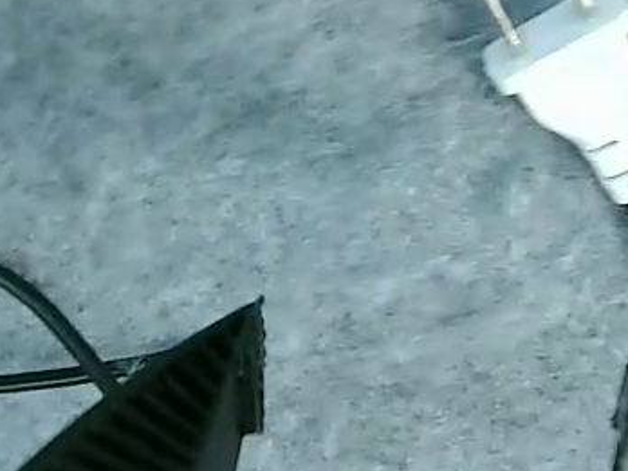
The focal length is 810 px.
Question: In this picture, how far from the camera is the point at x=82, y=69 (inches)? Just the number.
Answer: 6.4

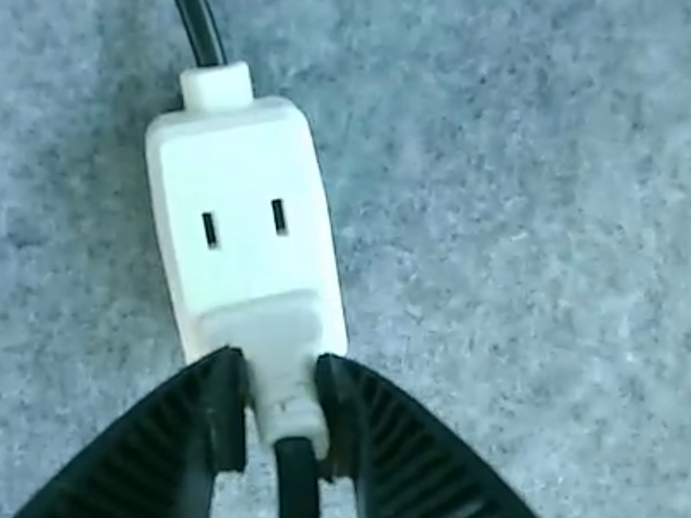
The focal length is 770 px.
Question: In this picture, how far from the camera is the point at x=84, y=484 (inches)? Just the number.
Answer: 3.7

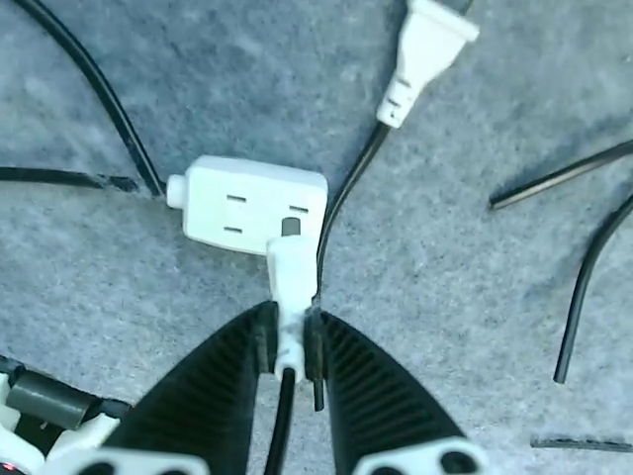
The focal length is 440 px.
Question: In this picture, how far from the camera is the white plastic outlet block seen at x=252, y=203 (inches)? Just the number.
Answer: 6.1

